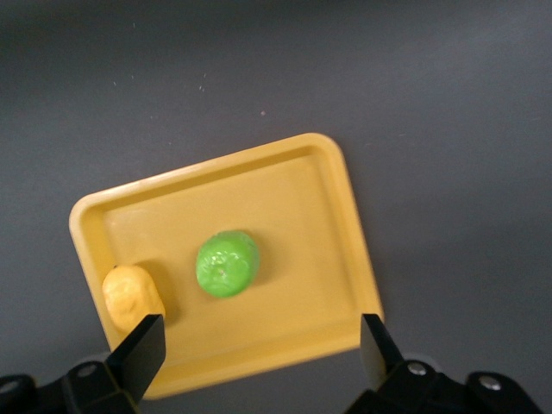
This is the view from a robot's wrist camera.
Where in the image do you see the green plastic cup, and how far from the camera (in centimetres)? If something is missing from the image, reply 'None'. None
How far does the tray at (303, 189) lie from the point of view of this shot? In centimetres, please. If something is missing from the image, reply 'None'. 41.8 cm
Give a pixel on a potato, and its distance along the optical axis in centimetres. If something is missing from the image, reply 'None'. (132, 297), 38.4 cm
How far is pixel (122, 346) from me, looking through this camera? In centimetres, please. 12.4 cm
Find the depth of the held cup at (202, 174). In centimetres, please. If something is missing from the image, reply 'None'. None
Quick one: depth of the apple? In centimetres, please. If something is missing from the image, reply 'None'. 36.4 cm
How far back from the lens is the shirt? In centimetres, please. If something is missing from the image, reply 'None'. None
